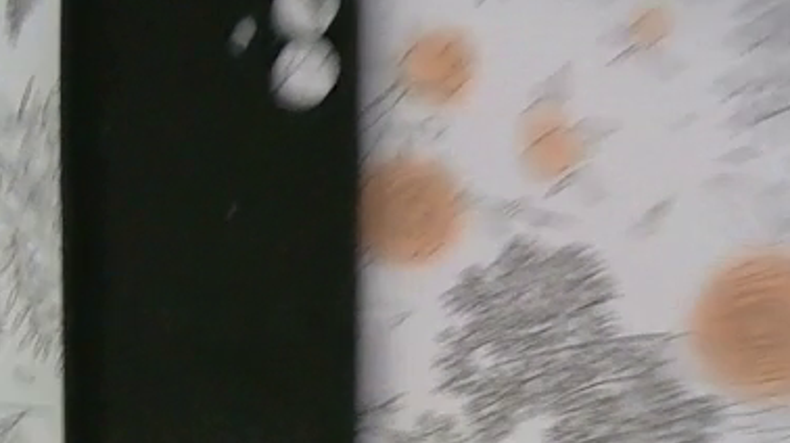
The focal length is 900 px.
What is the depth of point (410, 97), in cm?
24.2
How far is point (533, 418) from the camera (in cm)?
25.1
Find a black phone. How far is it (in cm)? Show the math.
Pixel: (214, 24)
Endpoints: (63, 226), (356, 226)
Size in the image = 356 - 63 = 293 px
True size ~ 7.8 cm
Depth = focal length * true size / size in the image = 900 * 7.8 / 293 = 24.0 cm
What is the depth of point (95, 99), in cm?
23.5
